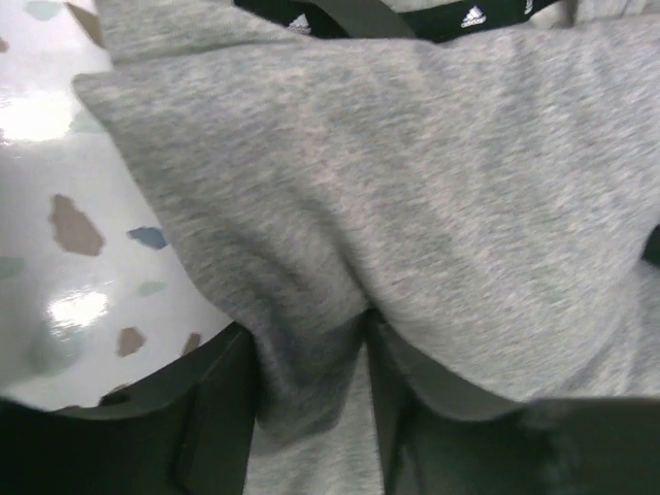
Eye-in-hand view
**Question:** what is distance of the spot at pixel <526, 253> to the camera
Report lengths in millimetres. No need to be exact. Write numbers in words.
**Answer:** one hundred fifty-two millimetres

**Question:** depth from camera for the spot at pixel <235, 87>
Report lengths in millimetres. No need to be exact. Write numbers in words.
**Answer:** one hundred eleven millimetres

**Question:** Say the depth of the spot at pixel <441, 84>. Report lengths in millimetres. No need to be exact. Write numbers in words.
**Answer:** one hundred twenty-eight millimetres

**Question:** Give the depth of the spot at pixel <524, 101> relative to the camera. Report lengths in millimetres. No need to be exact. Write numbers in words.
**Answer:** one hundred thirty-eight millimetres

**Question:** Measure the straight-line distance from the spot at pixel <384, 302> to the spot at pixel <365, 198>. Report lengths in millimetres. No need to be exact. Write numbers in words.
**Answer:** thirty-six millimetres

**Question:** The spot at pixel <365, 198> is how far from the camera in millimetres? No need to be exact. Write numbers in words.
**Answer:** one hundred twenty-seven millimetres

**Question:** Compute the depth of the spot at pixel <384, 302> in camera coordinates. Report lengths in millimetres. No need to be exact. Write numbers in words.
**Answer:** one hundred thirty-seven millimetres

